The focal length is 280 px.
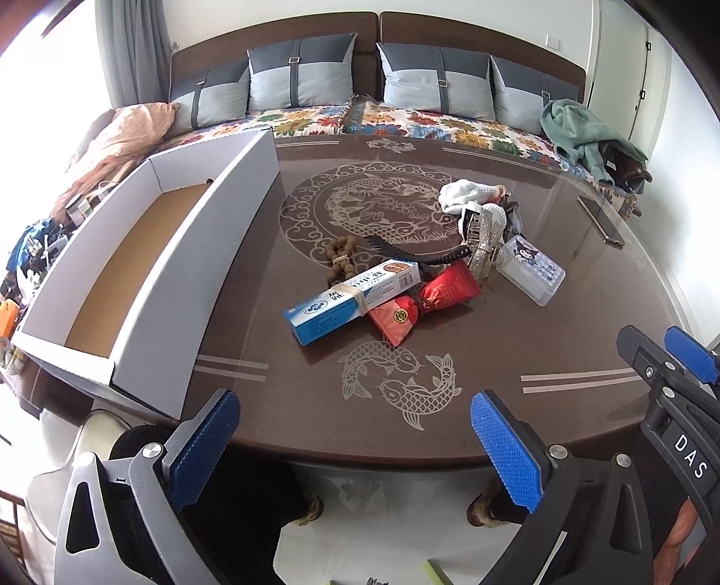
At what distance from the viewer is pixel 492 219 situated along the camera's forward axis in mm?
281

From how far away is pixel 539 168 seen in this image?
0.550 m

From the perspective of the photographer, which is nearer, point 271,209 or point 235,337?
point 235,337

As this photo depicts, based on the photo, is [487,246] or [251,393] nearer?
[251,393]

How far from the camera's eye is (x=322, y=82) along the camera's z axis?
98.8 centimetres

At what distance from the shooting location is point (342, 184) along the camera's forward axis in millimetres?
448

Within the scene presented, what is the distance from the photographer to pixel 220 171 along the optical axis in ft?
1.542

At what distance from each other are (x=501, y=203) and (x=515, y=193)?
5.43 inches

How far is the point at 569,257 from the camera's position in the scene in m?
0.345

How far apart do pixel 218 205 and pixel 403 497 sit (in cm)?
71.7

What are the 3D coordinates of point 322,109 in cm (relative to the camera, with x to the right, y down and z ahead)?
(-13.8, -94.1, 102.5)

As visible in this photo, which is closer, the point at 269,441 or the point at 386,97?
the point at 269,441

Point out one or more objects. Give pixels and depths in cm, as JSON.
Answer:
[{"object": "brown table", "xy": [518, 341], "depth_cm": 26.4}, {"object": "long white cardboard box", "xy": [189, 269], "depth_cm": 24.3}]

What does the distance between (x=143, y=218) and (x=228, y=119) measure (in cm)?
102.8

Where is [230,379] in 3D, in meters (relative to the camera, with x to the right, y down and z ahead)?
(-0.121, 0.066, 0.250)

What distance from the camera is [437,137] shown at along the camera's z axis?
813mm

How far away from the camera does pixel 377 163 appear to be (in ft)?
1.646

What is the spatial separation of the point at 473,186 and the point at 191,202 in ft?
1.662
